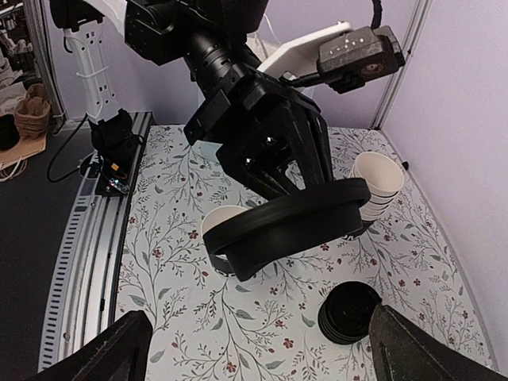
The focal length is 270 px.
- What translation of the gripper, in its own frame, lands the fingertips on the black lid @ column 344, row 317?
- Right 0.130 m / down 0.232 m / forward 0.174 m
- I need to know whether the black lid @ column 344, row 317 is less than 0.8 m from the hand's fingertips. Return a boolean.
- True
